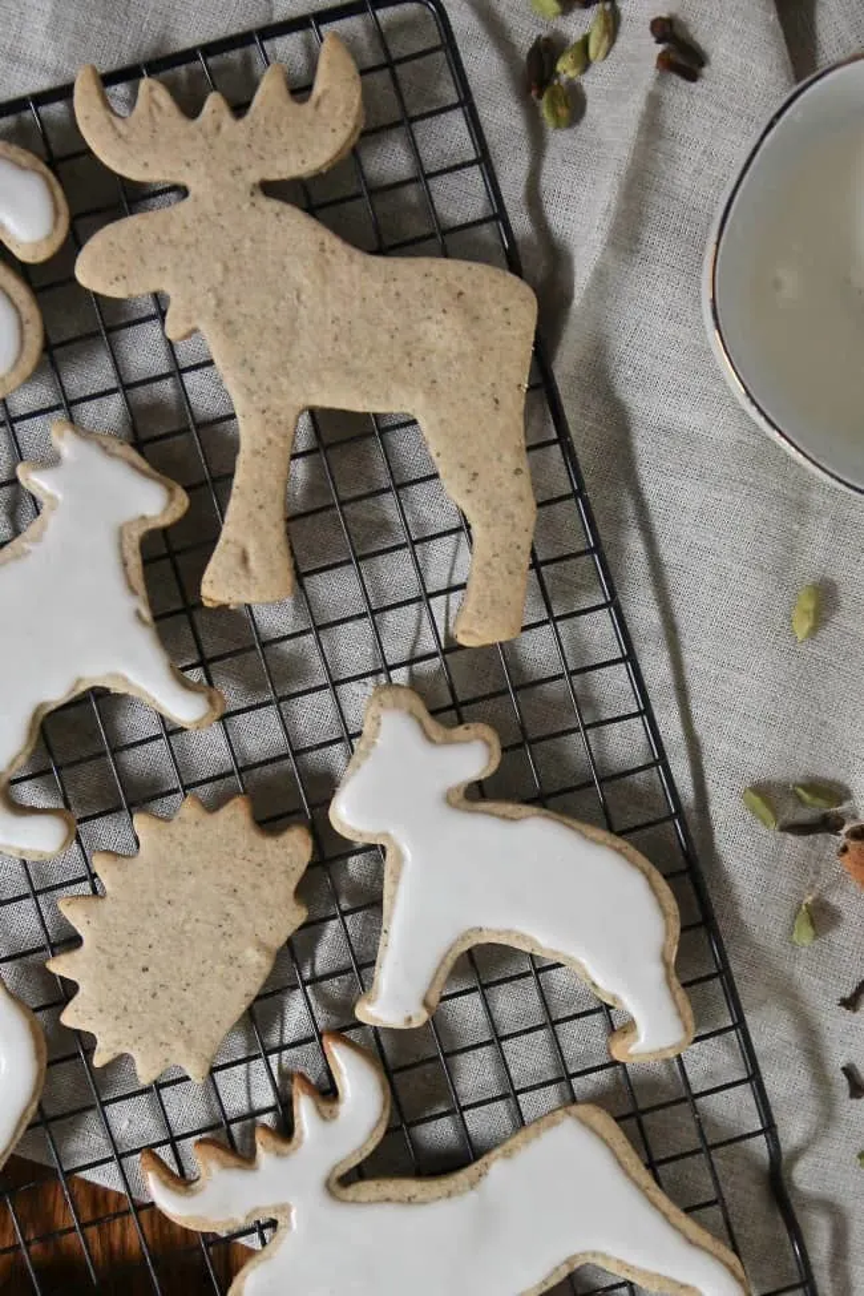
Q1. Give me the longest visible dimension of the white iced cookie @ (500, 880).
A1. It's 3.5 inches long.

Q2. Let me know the length of the moose-shaped cookie @ (319, 322).
A2. That's around 5.5 inches.

